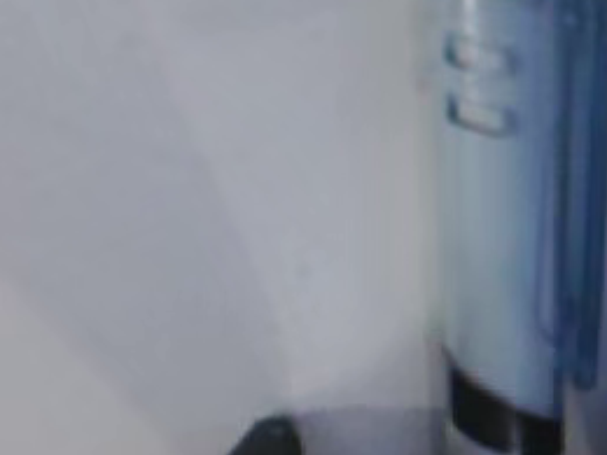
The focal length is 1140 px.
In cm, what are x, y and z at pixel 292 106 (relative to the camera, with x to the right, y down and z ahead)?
(-0.1, -1.1, 10.5)

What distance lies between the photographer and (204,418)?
4.73 inches

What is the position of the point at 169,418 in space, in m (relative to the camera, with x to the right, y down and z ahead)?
(-0.013, 0.019, 0.121)

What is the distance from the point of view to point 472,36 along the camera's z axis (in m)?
0.098

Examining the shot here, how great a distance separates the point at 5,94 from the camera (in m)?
0.109

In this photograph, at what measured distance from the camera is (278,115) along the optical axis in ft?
0.345

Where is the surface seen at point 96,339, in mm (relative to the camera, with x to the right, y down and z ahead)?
(-20, 11, 118)

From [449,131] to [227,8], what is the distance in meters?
0.022

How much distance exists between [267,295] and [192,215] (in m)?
0.011

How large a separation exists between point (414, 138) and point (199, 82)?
0.020 m

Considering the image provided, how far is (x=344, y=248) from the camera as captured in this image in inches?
4.32

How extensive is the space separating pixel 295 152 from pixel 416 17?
0.056ft

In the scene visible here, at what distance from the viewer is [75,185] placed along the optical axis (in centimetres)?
11.1

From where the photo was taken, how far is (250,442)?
0.371 feet

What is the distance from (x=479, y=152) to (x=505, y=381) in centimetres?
2.2

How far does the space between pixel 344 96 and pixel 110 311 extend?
33 millimetres

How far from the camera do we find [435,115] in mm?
102

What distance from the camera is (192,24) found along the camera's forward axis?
103 mm
